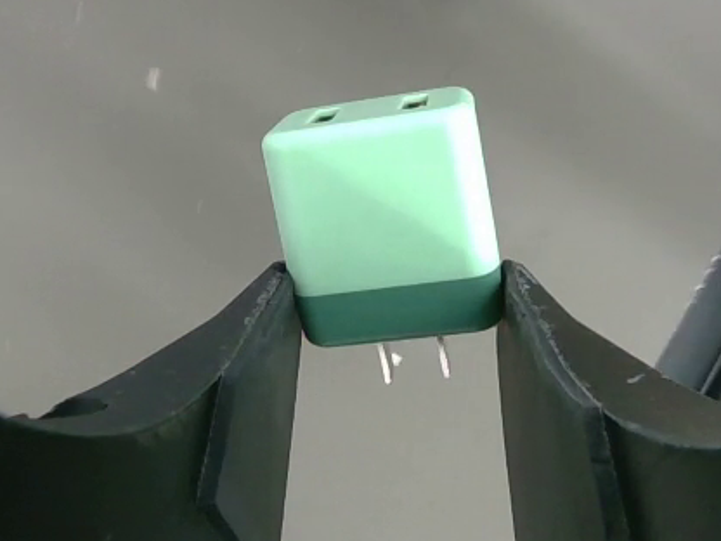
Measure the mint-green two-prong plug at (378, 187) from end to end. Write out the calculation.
Physical size ~ 4.8 cm
Opposite edges: (364, 101), (403, 339)
Size in the image = sqrt((403 - 364)**2 + (339 - 101)**2) = 241 px
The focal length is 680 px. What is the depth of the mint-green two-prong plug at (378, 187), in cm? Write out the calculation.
Distance = focal length * physical size / size in the image = 680 * 4.8 / 241 = 13.5 cm
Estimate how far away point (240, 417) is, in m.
0.09
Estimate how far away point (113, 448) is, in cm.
5.2
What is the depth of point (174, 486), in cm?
6.5
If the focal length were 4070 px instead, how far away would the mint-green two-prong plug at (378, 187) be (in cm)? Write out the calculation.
Distance = focal length * physical size / size in the image = 4070 * 4.8 / 241 = 81.1 cm
